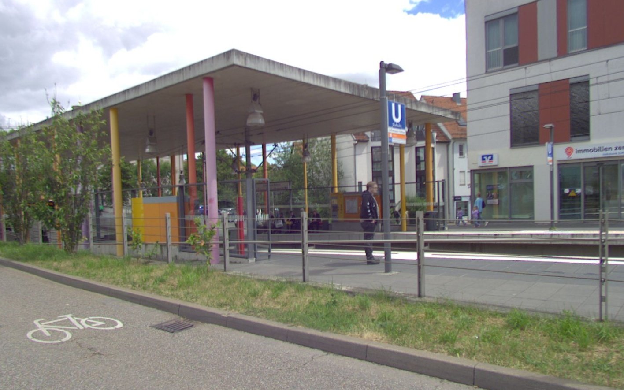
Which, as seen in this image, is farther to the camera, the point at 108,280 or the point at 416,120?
the point at 416,120

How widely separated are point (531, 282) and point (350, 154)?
114ft

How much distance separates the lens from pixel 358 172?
135ft

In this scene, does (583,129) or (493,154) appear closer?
(583,129)

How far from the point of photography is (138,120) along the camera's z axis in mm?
18195

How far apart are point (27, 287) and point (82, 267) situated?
4.30 ft

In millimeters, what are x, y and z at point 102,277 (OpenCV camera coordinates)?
(-4062, 1541, 8187)

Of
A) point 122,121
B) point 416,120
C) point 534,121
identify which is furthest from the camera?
point 534,121

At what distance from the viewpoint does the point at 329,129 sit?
903 inches

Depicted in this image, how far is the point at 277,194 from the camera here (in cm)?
3552

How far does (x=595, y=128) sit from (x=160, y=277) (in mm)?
21059

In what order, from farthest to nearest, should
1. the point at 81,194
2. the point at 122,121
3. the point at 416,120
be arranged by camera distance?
the point at 416,120
the point at 122,121
the point at 81,194

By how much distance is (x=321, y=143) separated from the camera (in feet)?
142

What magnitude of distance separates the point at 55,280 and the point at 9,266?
10.2 feet

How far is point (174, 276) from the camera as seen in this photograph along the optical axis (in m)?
8.06

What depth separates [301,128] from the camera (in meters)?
21.7

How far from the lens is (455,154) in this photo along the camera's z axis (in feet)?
148

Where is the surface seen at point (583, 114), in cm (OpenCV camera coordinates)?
(1263, -364, 2163)

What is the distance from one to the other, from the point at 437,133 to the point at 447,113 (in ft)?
86.8

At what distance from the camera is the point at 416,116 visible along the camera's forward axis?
19.4 meters

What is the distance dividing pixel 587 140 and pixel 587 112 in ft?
4.22

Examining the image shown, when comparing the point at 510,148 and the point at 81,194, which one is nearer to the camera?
the point at 81,194

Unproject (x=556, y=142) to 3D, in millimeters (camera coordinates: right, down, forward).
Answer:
(11761, -2474, 22242)
